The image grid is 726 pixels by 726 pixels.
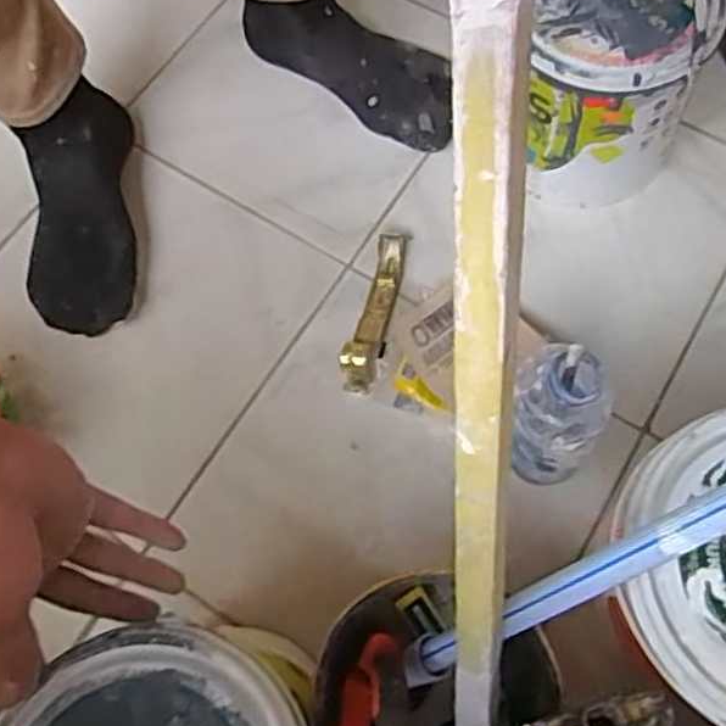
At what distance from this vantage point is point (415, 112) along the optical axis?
2.512ft

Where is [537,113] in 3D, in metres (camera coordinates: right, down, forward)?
(0.143, -0.204, 0.631)

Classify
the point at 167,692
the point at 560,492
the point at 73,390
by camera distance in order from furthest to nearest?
the point at 73,390, the point at 560,492, the point at 167,692

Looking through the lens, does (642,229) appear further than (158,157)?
No

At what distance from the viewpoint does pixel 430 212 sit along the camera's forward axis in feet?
2.500

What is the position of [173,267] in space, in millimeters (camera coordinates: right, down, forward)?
(-179, -94, 775)

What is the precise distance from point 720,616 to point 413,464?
28.9cm

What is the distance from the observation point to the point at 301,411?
72.3cm

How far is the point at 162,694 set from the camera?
47.1cm

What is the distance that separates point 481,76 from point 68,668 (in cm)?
40.3

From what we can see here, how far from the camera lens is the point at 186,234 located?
2.568 feet

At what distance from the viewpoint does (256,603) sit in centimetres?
66.8

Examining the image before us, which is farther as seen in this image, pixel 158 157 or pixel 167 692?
pixel 158 157

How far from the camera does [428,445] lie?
26.93 inches

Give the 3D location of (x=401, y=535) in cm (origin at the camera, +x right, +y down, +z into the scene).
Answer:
(3.2, 13.5, 66.8)

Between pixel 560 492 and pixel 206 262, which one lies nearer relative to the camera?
pixel 560 492

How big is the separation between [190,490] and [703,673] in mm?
424

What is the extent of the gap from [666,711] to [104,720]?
0.302 metres

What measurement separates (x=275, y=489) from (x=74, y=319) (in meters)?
0.241

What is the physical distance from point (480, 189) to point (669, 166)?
22.66 inches

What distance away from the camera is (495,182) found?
0.246 m

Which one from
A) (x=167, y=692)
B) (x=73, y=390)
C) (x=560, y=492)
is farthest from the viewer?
(x=73, y=390)

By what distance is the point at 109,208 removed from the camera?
0.729 metres
